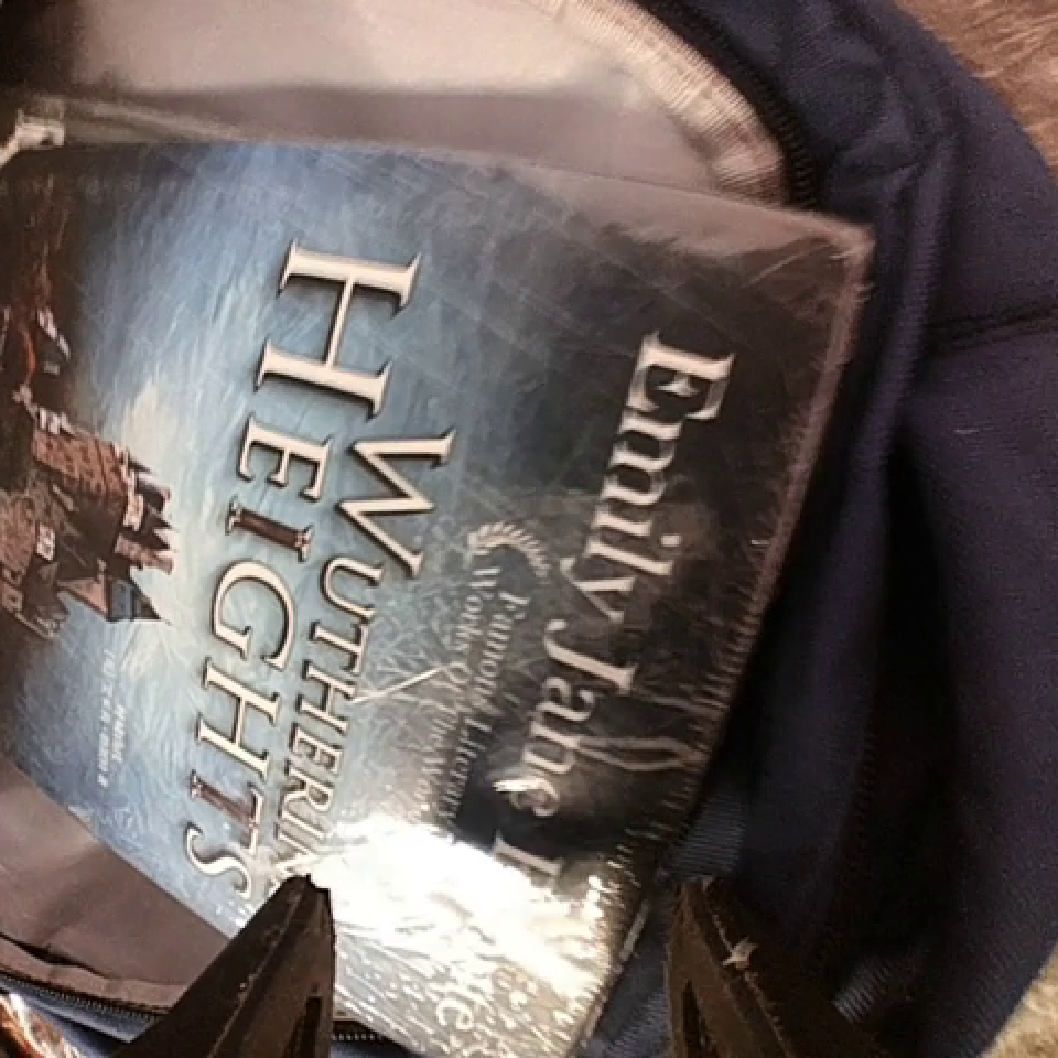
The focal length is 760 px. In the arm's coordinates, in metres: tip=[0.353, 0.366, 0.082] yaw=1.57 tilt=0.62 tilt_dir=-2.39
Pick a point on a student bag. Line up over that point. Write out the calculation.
Student bag: at (984, 552)
Where the gripper would land: (534, 881)
Gap right in the image ≈ 0.058 m
Gap up in the image ≈ 0.049 m
Image right, in the arm's axes = (cos(yaw), sin(yaw)) = (cos(1.57), sin(1.57)) = (0.001, 1.000)
Image up, in the arm's axes = (-sin(yaw), cos(yaw)) = (-1.000, 0.001)
Move = gap right · image right + gap up · image up = 0.058 · (0.001, 1.000) + 0.049 · (-1.000, 0.001) = (-0.049, 0.058) m
Target = tip + move = (0.353, 0.366) + (-0.049, 0.058) = (0.304, 0.424) m
Distance to move = √((-0.049)² + 0.058²) = 0.076 m
Already lined up (within 0.02 m)? 0.076 ≥ 0.02, so no
